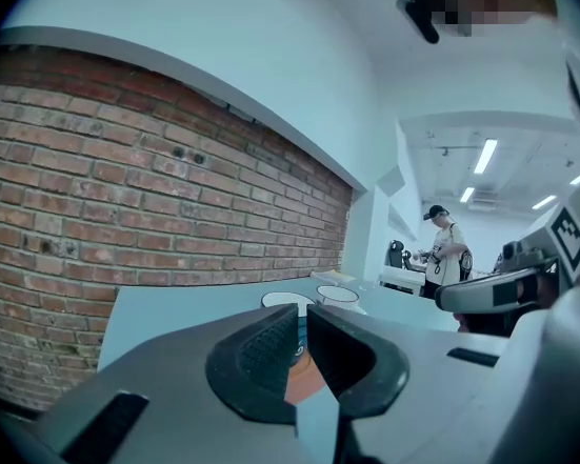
more remote of the spot at pixel x=288, y=158 and the spot at pixel x=348, y=295 = The spot at pixel x=288, y=158
the spot at pixel x=203, y=234 range from camera = 51.6 cm
the spot at pixel x=301, y=219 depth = 83.0 cm
point-to-point distance the spot at pixel x=203, y=234–the spot at pixel x=288, y=158 = 50.8 cm
